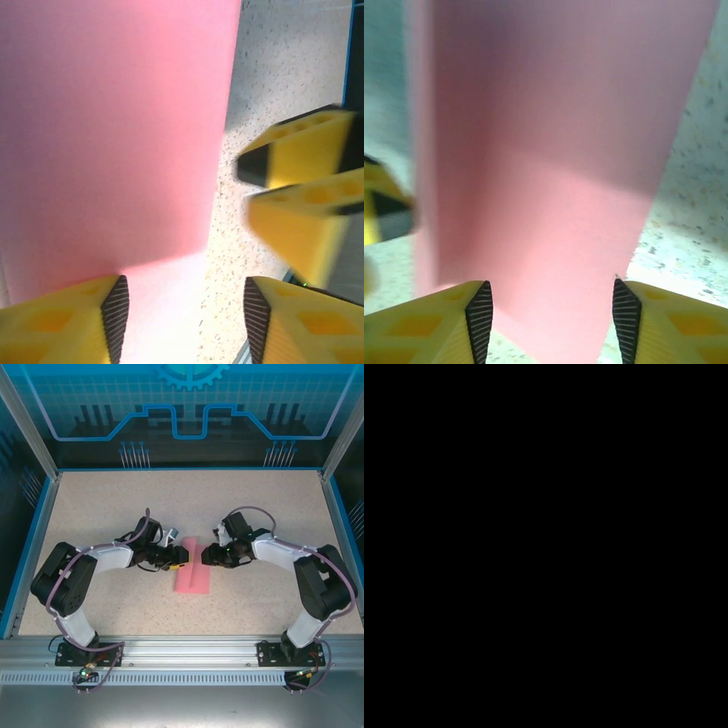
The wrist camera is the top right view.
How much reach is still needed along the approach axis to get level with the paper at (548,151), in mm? 64 mm
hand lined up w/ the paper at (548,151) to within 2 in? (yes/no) Yes
